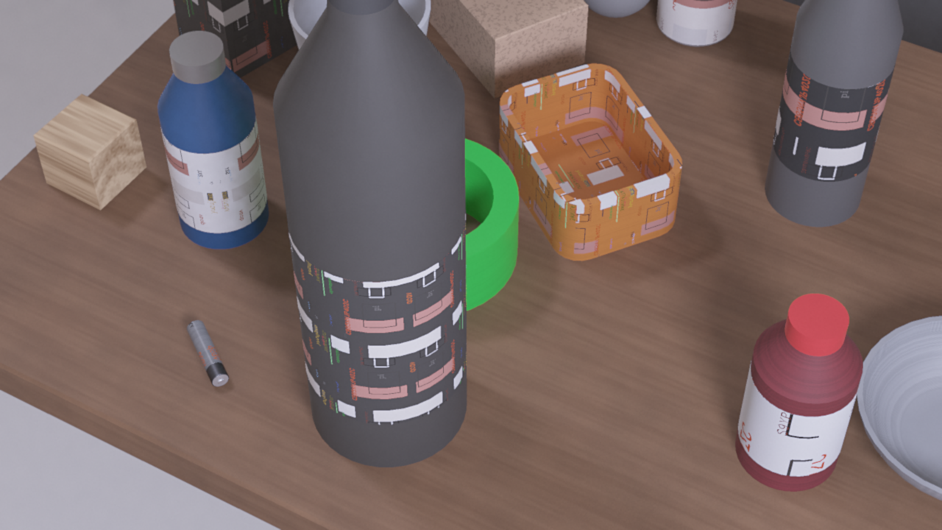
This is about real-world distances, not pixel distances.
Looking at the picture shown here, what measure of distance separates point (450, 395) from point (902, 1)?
0.608 metres

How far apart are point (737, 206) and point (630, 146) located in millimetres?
78

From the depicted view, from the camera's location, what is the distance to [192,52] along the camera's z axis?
0.919 meters

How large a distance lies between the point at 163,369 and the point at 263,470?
9.4cm

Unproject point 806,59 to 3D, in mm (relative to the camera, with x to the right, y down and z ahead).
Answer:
(190, -116, 932)

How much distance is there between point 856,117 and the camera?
948mm

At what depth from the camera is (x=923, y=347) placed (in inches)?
36.61

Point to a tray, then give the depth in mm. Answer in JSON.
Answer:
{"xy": [589, 161], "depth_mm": 1051}

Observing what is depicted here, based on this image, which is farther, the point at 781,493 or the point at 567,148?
the point at 567,148

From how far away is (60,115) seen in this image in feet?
3.349

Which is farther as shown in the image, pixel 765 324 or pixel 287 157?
pixel 765 324

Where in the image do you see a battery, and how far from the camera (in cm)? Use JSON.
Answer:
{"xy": [207, 353], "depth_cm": 93.9}

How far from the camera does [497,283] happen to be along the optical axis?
38.41 inches

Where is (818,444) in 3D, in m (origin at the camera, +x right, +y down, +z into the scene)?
(0.181, 0.093, 0.857)

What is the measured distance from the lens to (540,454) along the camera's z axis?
35.65 inches

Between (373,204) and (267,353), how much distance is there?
0.773ft

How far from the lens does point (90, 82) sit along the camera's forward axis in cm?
225.3

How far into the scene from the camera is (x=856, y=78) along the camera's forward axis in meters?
0.925

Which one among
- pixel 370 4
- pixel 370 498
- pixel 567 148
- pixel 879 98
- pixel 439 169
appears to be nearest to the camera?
pixel 370 4
